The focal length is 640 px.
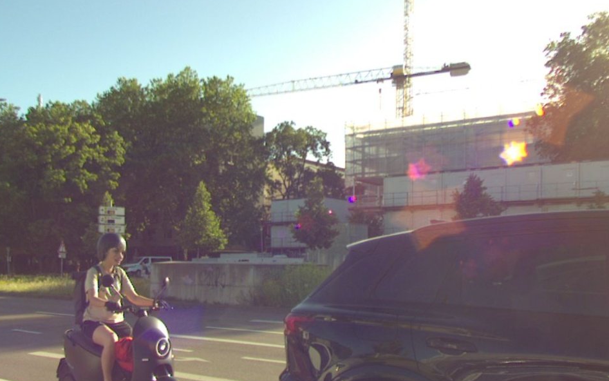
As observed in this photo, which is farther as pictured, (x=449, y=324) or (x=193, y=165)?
(x=193, y=165)

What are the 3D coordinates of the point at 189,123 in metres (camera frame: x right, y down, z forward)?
(-14.45, -8.05, 79.46)

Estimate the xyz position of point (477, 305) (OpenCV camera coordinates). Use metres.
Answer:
(0.86, 0.57, 3.30)

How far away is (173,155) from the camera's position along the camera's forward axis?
7345cm

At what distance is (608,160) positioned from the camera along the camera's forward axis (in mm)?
47053

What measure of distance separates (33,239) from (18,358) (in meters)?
53.9

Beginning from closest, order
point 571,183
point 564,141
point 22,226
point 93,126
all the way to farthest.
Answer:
point 571,183 < point 22,226 < point 564,141 < point 93,126

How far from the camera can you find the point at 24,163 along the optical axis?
5826 centimetres

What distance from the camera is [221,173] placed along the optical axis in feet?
259

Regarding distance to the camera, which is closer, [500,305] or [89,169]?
[500,305]

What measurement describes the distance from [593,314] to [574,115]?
6054cm

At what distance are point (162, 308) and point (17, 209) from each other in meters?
57.1

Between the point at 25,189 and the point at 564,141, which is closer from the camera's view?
the point at 25,189

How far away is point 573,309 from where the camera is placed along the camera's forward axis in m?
3.00

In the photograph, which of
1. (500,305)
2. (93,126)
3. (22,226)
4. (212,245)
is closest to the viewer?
(500,305)

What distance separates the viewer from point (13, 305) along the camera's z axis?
18.8m

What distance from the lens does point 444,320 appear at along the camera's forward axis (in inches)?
126

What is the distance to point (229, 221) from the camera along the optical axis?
79.1 meters

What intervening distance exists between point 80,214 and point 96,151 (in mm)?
7140

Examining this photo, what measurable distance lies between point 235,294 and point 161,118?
6498cm

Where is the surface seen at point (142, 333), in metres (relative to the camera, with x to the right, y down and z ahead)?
(-1.33, 1.14, 5.09)

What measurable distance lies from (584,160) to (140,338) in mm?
56858

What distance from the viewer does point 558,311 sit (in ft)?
9.95
